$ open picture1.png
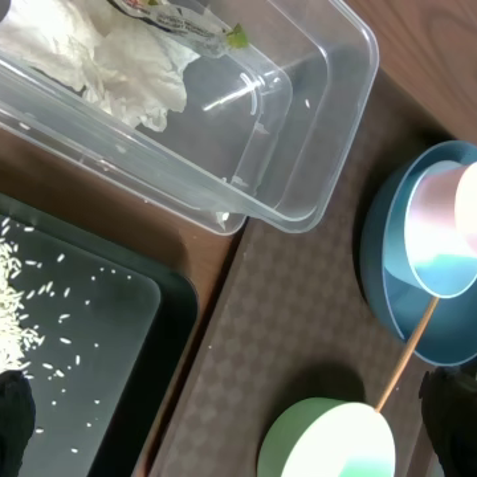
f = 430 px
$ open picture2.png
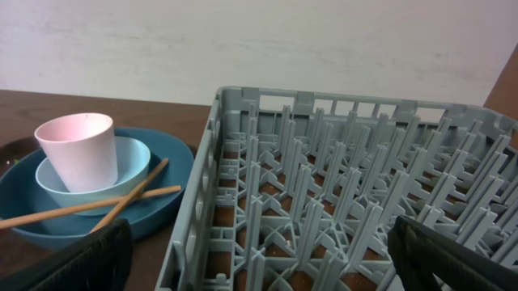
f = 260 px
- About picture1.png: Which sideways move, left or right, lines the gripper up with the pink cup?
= right
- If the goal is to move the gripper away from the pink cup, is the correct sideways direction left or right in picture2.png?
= right
